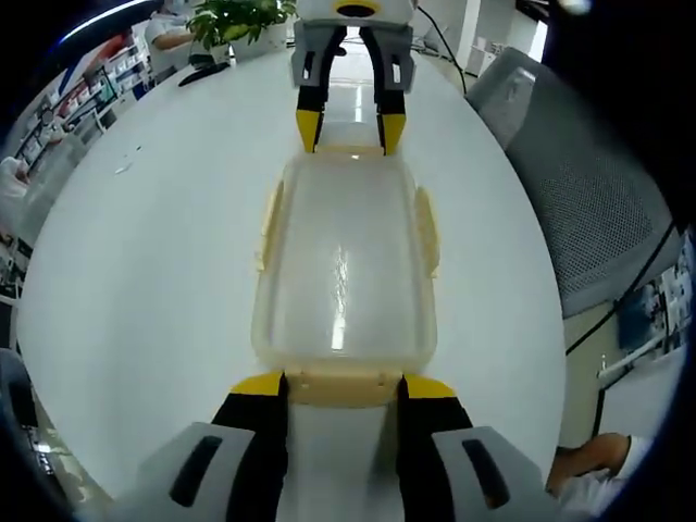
Q1. between point [303, 170] and point [367, 284] which is further from camera
Reply in plain English.
A1. Point [303, 170], it's more distant.

Q2. between point [280, 88] and point [429, 235] which is further from camera
Reply in plain English.
A2. Point [280, 88], it's more distant.

Q3. between point [162, 330] and point [476, 189] which is further from camera
Reply in plain English.
A3. Point [476, 189], it's more distant.

Q4. Give the 3D distance separating point [367, 284] and point [162, 330]. Reply in plain English.
A4. Around 15.7 cm, point to point.

Q5. Camera-to-point [498, 136] range? Reply in plain English.
A5. The camera is 28.0 cm from point [498, 136].

Q6. Checking: how far is point [280, 88] from point [429, 235]? Reply in plain English.
A6. Roughly 35.4 cm in a straight line.

